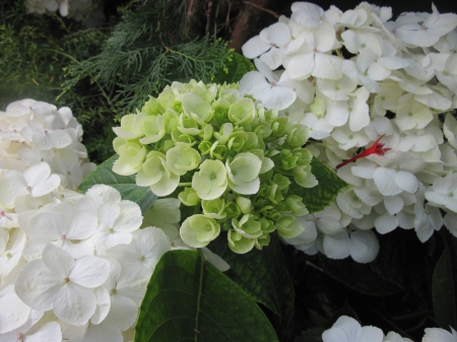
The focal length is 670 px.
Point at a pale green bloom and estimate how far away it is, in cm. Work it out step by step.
Position in the image: (157, 175)
Edge pixels: (146, 155), (170, 193)
Apparent span = √((170 - 146)² + (193 - 155)²) = 45 px
True span ≈ 2.5 cm
Distance from the camera = focal length · true span / apparent span = 670 · 2.5 / 45 = 37.2 cm
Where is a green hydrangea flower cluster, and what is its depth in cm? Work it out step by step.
Position in the image: (218, 161)
Edge pixels: (127, 115), (306, 210)
Apparent span = √((306 - 127)² + (210 - 115)²) = 203 px
True span ≈ 11.2 cm
Distance from the camera = focal length · true span / apparent span = 670 · 11.2 / 203 = 37.0 cm
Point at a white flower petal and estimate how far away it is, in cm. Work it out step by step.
Position in the image: (38, 285)
Edge pixels: (30, 261), (45, 311)
Apparent span = √((45 - 30)² + (311 - 261)²) = 52 px
True span ≈ 2.7 cm
Distance from the camera = focal length · true span / apparent span = 670 · 2.7 / 52 = 34.8 cm
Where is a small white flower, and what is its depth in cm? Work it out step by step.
Position in the image: (62, 284)
Edge pixels: (15, 282), (101, 284)
Apparent span = √((101 - 15)² + (284 - 282)²) = 86 px
True span ≈ 4.4 cm
Distance from the camera = focal length · true span / apparent span = 670 · 4.4 / 86 = 34.3 cm
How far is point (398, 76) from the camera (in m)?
0.473
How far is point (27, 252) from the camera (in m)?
0.366
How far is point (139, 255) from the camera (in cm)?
38.1
